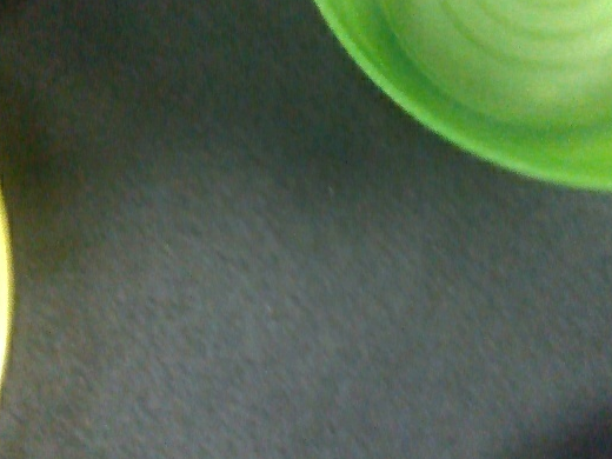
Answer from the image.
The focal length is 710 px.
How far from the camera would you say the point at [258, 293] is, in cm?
16.7
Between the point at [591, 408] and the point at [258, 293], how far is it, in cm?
8.1
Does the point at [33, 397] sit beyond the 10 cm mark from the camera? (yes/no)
yes
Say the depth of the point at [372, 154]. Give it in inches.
6.6
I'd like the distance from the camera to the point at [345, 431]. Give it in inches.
6.5
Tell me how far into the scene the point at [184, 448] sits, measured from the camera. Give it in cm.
16.7
